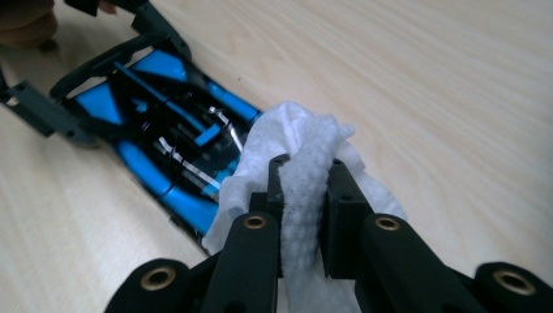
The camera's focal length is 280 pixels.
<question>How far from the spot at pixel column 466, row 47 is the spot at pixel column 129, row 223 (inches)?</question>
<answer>9.7</answer>
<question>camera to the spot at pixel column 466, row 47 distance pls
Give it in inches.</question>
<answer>8.0</answer>
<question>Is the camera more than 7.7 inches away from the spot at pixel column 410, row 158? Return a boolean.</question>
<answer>false</answer>
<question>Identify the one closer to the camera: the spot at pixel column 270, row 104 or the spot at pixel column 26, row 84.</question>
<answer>spot at pixel column 26, row 84</answer>
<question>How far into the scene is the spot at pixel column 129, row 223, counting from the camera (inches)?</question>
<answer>5.2</answer>
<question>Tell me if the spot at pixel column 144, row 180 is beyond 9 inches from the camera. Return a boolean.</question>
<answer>false</answer>
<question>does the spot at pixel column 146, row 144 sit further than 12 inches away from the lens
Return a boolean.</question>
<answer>false</answer>
